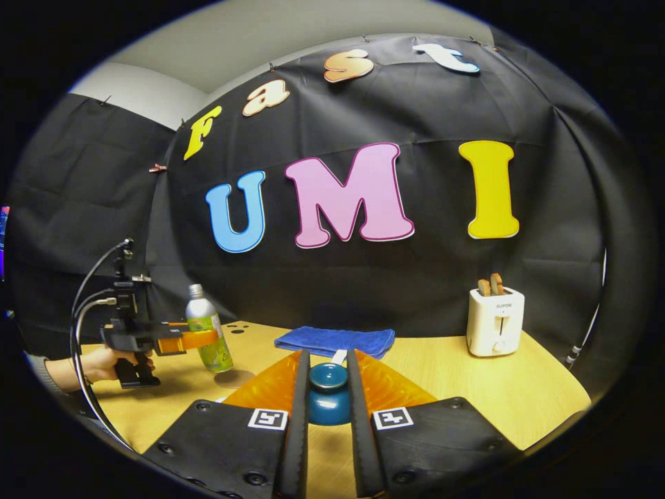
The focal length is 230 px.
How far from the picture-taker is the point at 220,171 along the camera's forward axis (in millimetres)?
871

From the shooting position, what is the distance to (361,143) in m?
0.614

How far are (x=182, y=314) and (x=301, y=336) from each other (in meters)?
0.747

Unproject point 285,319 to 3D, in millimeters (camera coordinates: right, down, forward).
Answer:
(-181, 302, 801)

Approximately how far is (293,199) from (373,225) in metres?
0.293

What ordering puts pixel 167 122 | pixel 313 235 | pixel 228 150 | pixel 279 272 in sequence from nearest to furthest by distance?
pixel 313 235, pixel 279 272, pixel 228 150, pixel 167 122

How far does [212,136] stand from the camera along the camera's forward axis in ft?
3.083

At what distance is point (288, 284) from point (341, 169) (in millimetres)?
471

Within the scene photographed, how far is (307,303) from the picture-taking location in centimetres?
74.3

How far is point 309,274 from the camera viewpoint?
28.41 inches

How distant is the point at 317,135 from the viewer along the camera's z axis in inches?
26.73

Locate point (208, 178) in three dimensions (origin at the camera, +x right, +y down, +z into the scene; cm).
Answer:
(-59.9, -39.6, 90.5)

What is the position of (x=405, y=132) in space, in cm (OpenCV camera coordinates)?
(22.0, -39.9, 55.2)

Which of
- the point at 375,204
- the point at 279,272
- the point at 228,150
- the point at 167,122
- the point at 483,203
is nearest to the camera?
the point at 483,203

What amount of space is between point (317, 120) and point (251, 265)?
2.203 feet

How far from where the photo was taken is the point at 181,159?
106.0 cm

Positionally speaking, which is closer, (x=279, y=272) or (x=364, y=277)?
(x=364, y=277)

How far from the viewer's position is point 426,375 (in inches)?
14.25

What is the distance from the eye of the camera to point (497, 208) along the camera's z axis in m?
0.450

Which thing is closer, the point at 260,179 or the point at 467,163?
the point at 467,163

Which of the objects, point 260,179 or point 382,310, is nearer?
point 382,310

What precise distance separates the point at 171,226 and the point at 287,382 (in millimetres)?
1336

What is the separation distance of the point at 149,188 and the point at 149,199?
4.04 inches
